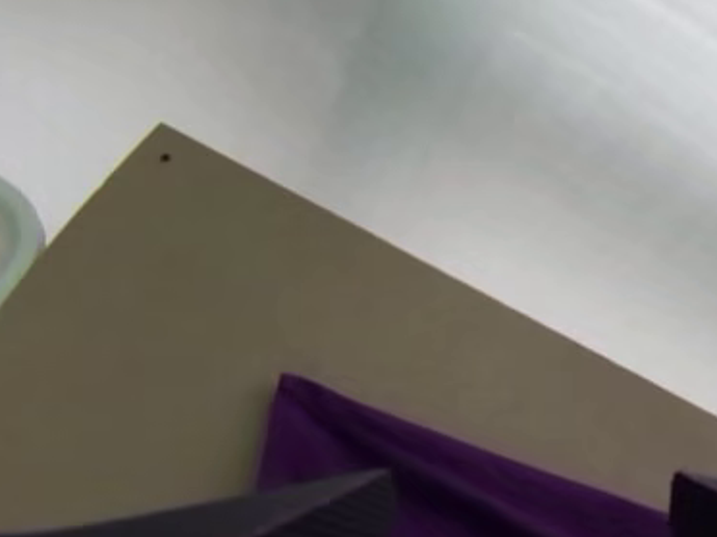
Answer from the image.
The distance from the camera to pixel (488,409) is 0.398 m.
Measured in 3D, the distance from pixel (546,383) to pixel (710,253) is 0.156 m.
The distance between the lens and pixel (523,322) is 0.445 m.
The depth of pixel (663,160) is 0.396 m.
